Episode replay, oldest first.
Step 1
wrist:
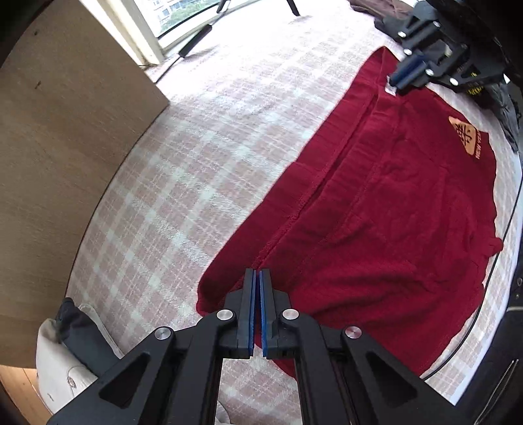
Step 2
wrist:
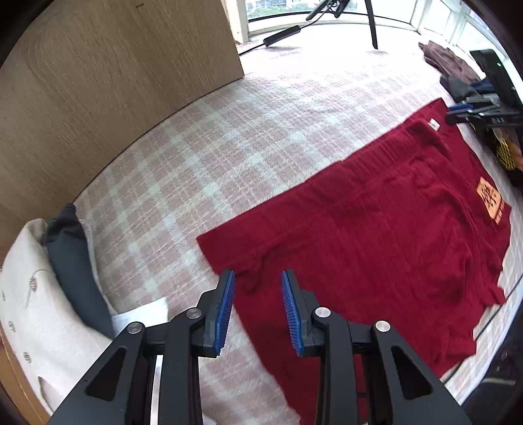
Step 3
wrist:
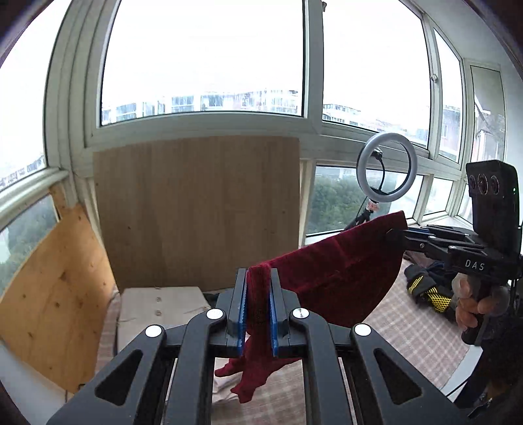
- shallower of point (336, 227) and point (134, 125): point (134, 125)
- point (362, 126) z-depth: 642 millimetres
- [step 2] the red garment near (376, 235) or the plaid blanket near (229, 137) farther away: the plaid blanket
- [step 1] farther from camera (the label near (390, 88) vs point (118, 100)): the label near (390, 88)
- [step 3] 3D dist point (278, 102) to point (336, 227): 564 millimetres
